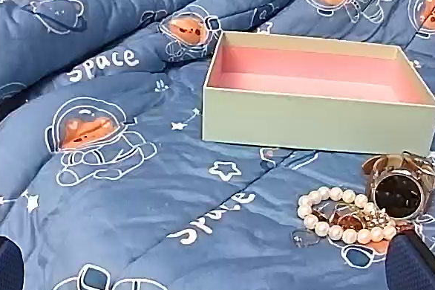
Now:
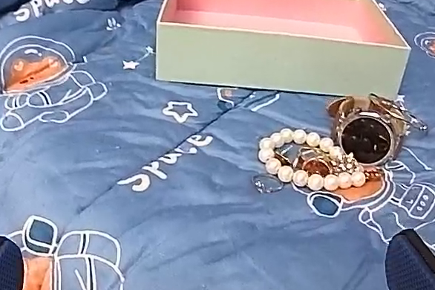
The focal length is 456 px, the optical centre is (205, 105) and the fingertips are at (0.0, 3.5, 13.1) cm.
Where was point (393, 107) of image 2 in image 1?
[425, 163]
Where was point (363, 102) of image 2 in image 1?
[396, 159]
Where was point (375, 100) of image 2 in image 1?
[407, 157]
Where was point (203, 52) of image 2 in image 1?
[247, 114]
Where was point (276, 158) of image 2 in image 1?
[314, 215]
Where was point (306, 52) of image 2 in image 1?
[343, 113]
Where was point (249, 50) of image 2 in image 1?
[289, 111]
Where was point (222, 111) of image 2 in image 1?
[264, 170]
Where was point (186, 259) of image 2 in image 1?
out of view
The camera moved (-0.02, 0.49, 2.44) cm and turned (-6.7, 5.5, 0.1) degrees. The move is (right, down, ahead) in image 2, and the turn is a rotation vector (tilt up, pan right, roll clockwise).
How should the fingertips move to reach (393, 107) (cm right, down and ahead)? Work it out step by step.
Match in image 1: (425, 163)
Lens distortion: too large to triangulate
Estimated depth: about 32.8 cm
Right of the camera: about 14.4 cm
Down from the camera: about 0.1 cm
From the fingertips = (right, down, depth) - fingertips = (14.4, 0.1, 32.8) - (0.0, 3.5, 13.1) = (14.4, -3.4, 19.7) cm
Would closing now pinch that exact spot? no
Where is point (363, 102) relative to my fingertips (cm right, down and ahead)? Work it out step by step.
Match in image 1: (396, 159)
Lens distortion: too large to triangulate
Estimated depth: about 33.2 cm
Right of the camera: about 12.0 cm
Down from the camera: about -0.3 cm
From the fingertips = (right, down, depth) - fingertips = (12.0, -0.3, 33.2) - (0.0, 3.5, 13.1) = (12.0, -3.8, 20.1) cm
Would closing now pinch that exact spot? no
